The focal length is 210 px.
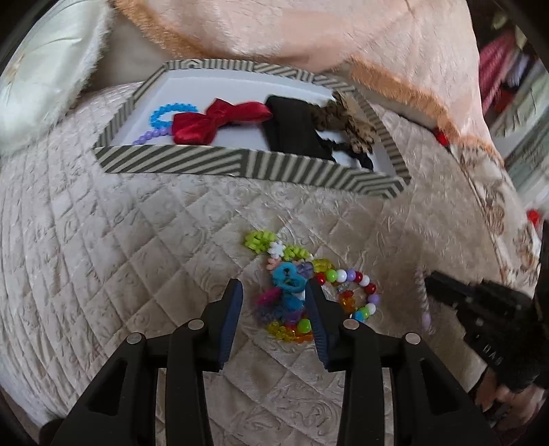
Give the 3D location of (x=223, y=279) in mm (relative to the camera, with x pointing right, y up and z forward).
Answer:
(-36, -35, 144)

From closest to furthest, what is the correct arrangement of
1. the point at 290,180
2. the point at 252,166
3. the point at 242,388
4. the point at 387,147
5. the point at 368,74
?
the point at 242,388 < the point at 252,166 < the point at 290,180 < the point at 387,147 < the point at 368,74

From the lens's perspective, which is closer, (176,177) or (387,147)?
(176,177)

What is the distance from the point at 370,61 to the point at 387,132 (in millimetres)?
190

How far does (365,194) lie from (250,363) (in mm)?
198

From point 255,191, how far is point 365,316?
13.9 cm

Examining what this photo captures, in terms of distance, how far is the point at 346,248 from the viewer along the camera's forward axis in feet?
0.589

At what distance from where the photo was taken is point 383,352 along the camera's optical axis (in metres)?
0.063

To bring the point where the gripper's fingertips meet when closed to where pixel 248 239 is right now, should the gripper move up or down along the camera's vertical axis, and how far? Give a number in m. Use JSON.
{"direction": "up", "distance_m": 0.028}

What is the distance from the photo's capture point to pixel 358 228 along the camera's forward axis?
7.58 inches

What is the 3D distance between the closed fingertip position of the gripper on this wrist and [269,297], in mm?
11

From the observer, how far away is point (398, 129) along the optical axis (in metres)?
0.329

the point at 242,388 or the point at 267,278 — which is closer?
the point at 242,388

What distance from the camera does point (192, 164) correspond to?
0.547 ft

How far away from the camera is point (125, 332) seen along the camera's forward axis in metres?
0.107

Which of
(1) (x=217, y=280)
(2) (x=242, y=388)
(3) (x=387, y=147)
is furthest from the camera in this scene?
(3) (x=387, y=147)

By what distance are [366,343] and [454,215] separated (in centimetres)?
32.8

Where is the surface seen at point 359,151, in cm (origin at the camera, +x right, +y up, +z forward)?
(9.9, 9.1, 21.9)

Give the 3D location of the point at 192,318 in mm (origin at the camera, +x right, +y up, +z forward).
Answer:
(-55, -60, 126)

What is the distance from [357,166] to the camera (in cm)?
23.0

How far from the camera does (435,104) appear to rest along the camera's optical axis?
1.034 ft

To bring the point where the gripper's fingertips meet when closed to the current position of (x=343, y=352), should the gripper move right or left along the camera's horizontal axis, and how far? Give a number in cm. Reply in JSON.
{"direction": "right", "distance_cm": 2.6}

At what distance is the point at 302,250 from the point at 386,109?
0.426 metres

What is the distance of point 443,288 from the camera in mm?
131

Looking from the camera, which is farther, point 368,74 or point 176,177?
point 368,74

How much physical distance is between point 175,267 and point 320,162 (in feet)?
0.465

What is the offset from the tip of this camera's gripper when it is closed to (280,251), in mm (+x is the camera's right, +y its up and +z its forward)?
(4, 20, 16)
